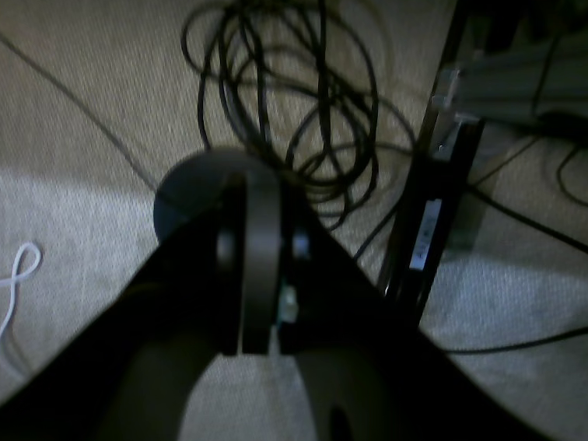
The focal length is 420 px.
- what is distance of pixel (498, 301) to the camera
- It's about 76.1 cm away.
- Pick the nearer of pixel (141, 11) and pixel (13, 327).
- I'd say pixel (141, 11).
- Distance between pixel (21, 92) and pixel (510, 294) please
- About 93.0 cm.
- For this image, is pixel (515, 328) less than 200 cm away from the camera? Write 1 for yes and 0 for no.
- 1
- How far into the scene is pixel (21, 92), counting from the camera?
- 72.0 cm or so.
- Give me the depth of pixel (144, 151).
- Somewhere near 73.4 cm.
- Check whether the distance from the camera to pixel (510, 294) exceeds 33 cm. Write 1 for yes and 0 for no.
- 1
